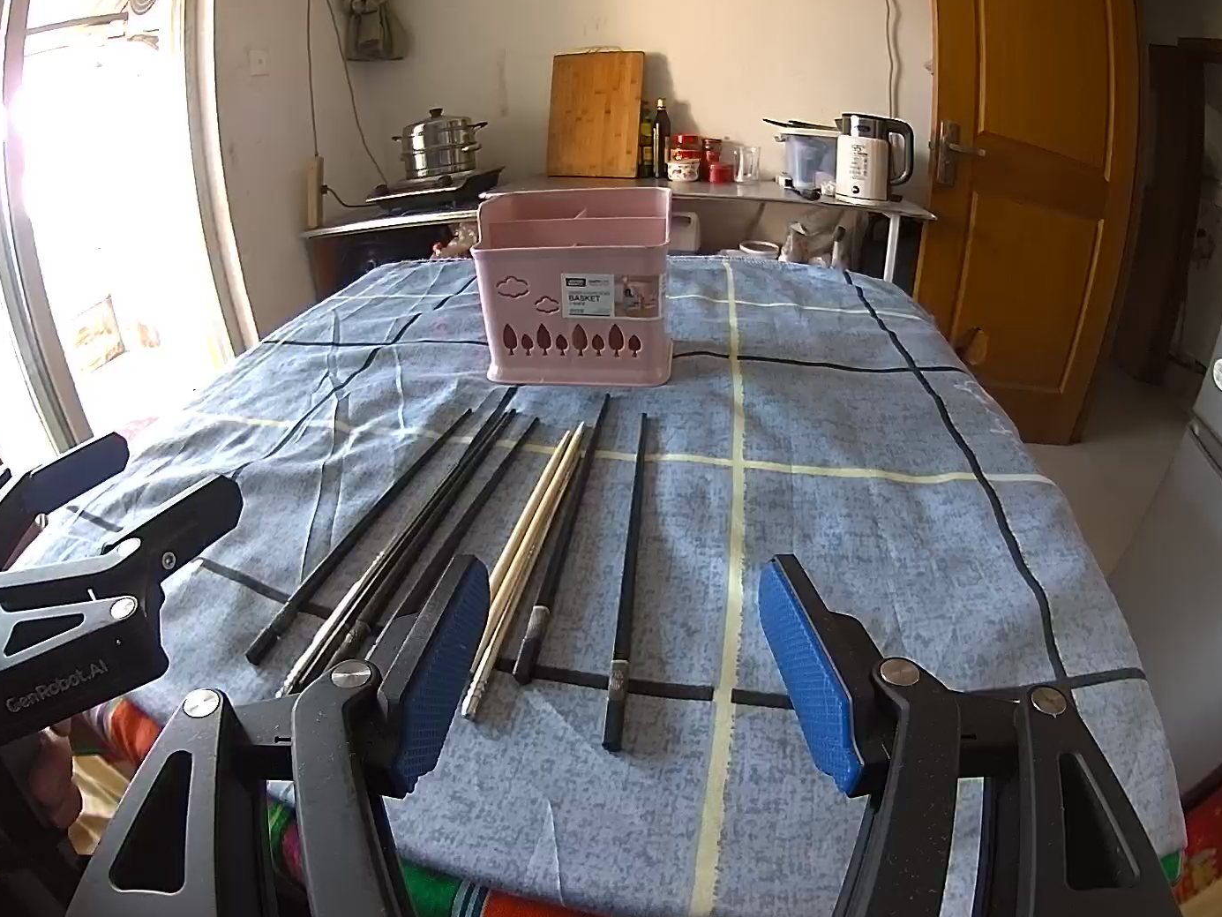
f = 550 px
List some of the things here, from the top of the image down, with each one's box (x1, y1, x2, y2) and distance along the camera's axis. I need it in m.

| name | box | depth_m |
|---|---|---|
| wooden cutting board | [546, 51, 644, 178] | 1.554 |
| dark glass bottle | [652, 97, 671, 178] | 1.551 |
| white electric kettle | [836, 113, 914, 201] | 1.116 |
| clear plastic container | [777, 128, 839, 189] | 1.350 |
| pink plastic basket | [472, 187, 671, 387] | 0.385 |
| black chopstick | [513, 394, 610, 685] | 0.274 |
| black chopstick | [244, 409, 472, 665] | 0.202 |
| black chopstick | [603, 414, 648, 752] | 0.201 |
| light wooden chopstick | [461, 423, 585, 718] | 0.238 |

